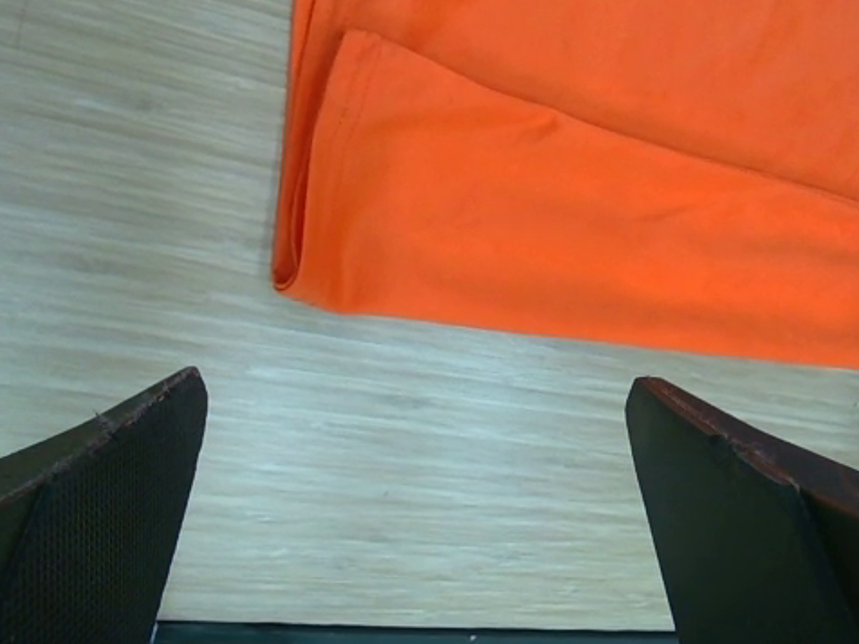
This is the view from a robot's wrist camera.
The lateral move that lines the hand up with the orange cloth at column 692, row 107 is 136 mm to the right.
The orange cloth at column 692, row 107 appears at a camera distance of 363 mm.
